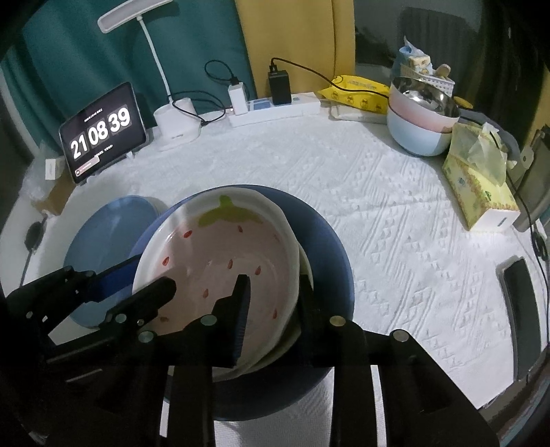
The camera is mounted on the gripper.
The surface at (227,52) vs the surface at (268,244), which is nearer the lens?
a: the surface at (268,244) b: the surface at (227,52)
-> a
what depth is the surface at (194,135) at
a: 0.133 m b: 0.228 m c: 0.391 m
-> c
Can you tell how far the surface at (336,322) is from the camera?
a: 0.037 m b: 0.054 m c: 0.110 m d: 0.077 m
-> d
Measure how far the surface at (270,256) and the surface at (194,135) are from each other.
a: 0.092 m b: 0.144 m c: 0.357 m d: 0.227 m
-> c
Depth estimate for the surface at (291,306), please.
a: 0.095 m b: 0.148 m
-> a
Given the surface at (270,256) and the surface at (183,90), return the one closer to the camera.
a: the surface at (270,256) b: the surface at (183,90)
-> a
